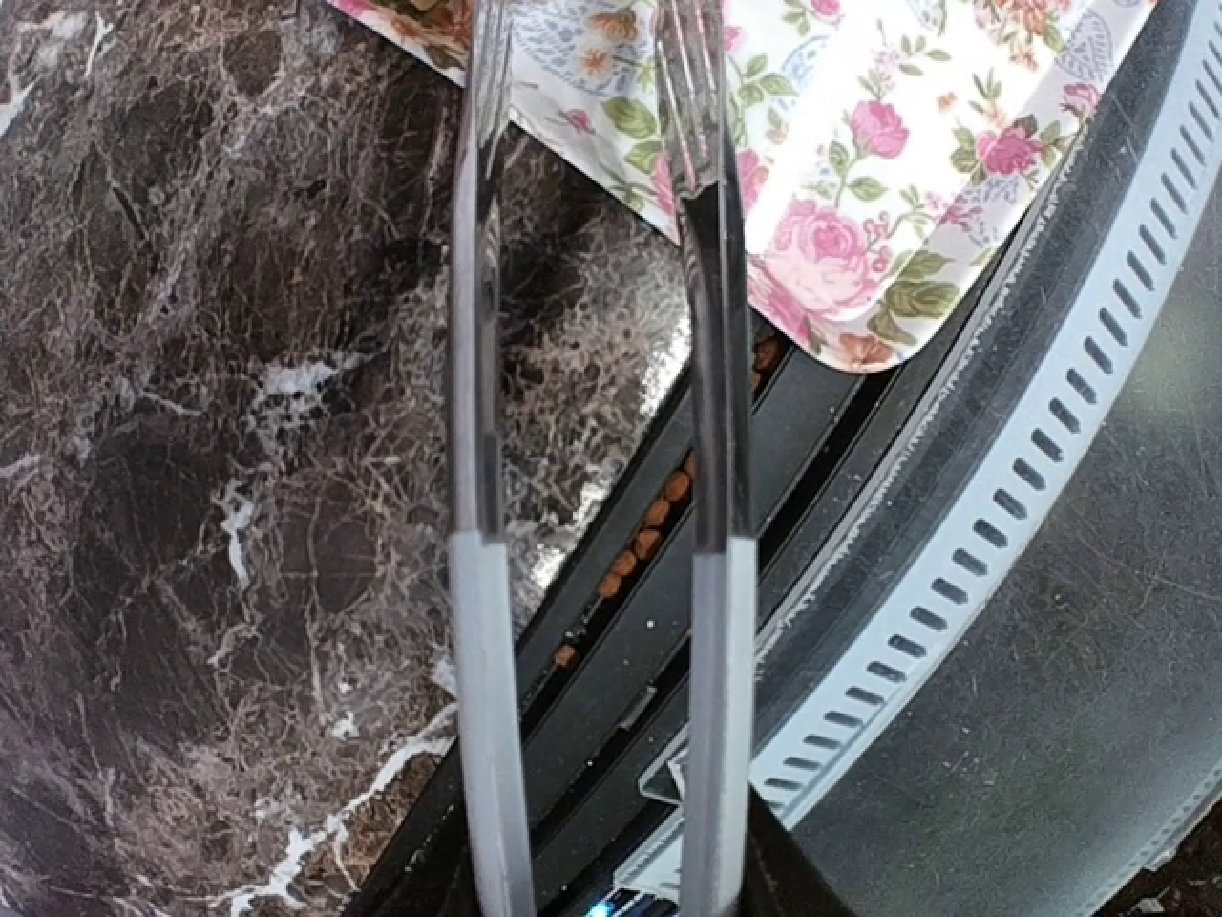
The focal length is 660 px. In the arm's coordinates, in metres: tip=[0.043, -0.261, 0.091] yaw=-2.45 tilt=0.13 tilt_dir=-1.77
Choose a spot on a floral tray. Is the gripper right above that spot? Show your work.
Floral tray: pixel (902, 125)
Where the gripper would land: (574, 566)
Error right in the picture ≈ 0.082 m
Error up in the picture ≈ 0.112 m
Picture right, in the arm's axes = (cos(yaw), sin(yaw)) = (cos(-2.45), sin(-2.45)) = (-0.770, -0.638)
Picture up, in the arm's axes = (-sin(yaw), cos(yaw)) = (0.638, -0.770)
Move = error right · picture right + error up · picture up = 0.082 · (-0.770, -0.638) + 0.112 · (0.638, -0.770) = (0.008, -0.139) m
Target = tip + move = (0.043, -0.261) + (0.008, -0.139) = (0.051, -0.400) m
Length of the move = √(0.008² + (-0.139)²) = 0.139 m
Lined up (within 0.02 m)? 0.139 ≥ 0.02, so no
